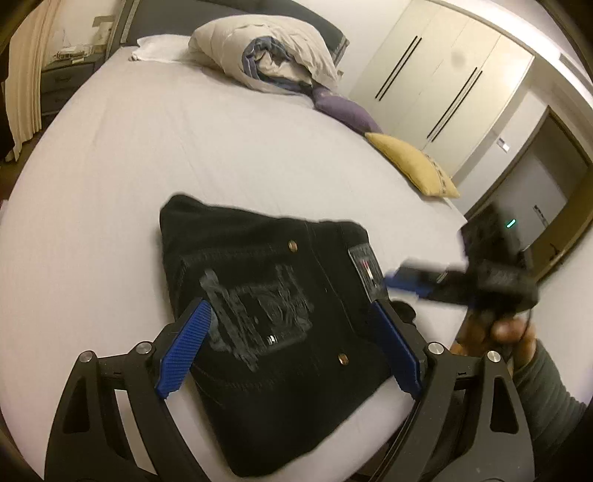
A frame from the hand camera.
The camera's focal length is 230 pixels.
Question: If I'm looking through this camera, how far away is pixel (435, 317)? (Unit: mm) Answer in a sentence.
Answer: The estimated depth of pixel (435, 317) from the camera is 362 millimetres.

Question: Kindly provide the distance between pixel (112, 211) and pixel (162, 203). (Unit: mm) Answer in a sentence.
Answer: Taking depth into account, pixel (112, 211) and pixel (162, 203) are 77 millimetres apart.

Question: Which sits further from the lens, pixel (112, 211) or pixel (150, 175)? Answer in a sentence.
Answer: Of pixel (150, 175) and pixel (112, 211), the more remote from the camera is pixel (150, 175).

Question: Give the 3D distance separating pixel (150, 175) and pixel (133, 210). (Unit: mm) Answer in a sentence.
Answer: Measured in 3D, the distance from pixel (150, 175) to pixel (133, 210) is 76 millimetres.

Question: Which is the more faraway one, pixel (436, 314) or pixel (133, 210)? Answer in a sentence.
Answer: Comparing pixel (133, 210) and pixel (436, 314), the more distant object is pixel (436, 314).

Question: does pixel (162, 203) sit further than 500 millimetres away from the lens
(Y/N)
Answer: N

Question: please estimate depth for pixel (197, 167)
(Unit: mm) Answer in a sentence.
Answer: Pixel (197, 167) lies at roughly 359 millimetres from the camera.

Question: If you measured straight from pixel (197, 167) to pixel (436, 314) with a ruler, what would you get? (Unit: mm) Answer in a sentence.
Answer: Between pixel (197, 167) and pixel (436, 314), the distance is 521 millimetres.

